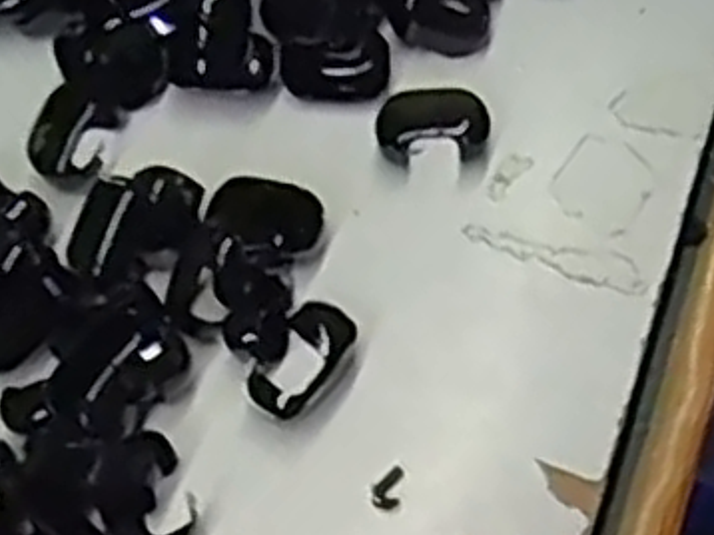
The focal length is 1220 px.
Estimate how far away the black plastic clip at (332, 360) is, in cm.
41.5
